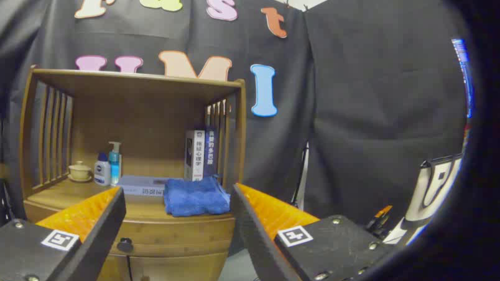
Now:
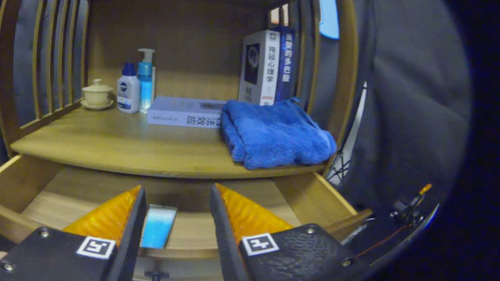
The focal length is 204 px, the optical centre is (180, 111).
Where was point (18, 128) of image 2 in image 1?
[31, 189]
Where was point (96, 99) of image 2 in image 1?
[79, 175]
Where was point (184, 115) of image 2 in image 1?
[140, 188]
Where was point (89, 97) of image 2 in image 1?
[73, 173]
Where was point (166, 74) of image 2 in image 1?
[129, 159]
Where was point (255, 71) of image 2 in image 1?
[190, 157]
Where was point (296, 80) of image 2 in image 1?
[217, 162]
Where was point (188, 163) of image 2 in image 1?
[138, 215]
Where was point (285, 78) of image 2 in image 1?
[209, 162]
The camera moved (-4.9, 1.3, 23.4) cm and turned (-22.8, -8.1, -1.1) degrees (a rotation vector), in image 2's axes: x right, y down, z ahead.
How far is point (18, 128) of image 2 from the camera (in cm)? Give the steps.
In image 1: (31, 189)
Lens distortion: too large to triangulate
Estimated depth ~ 27.2 cm
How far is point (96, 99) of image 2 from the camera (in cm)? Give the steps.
In image 1: (79, 175)
Lens distortion: too large to triangulate
Estimated depth ~ 49.1 cm
